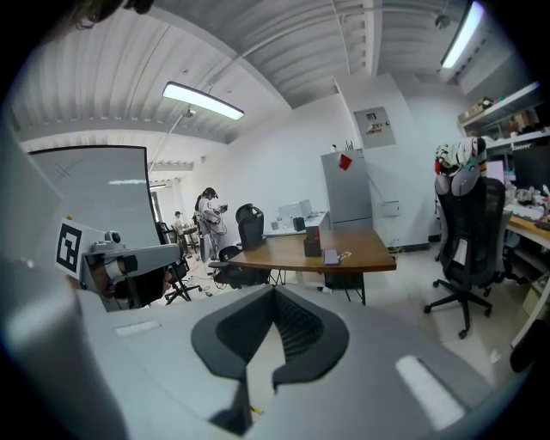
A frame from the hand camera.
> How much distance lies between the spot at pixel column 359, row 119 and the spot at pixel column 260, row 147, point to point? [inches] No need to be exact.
71 in
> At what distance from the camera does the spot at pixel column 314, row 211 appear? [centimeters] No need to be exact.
209 cm
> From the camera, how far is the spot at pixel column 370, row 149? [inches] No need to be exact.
57 in
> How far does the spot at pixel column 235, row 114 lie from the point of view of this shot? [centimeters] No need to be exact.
158 cm
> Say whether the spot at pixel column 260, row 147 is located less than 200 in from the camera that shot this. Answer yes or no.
Yes
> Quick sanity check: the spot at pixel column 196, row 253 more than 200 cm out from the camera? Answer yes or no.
Yes
